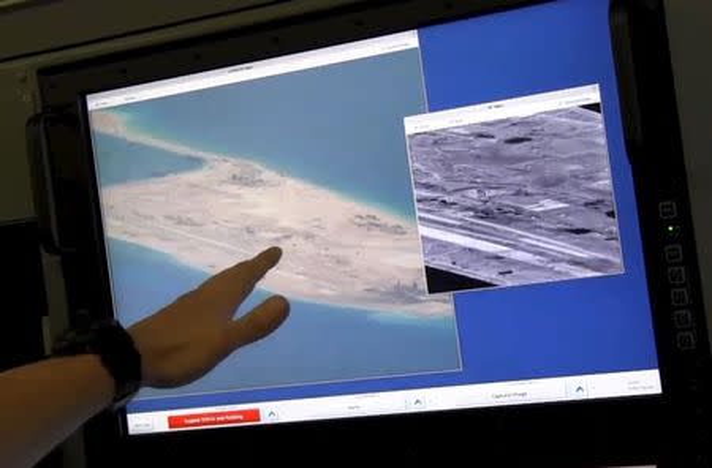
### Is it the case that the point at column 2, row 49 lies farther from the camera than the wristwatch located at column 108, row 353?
yes

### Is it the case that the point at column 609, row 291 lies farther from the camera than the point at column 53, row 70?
no

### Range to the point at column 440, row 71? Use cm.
139 cm

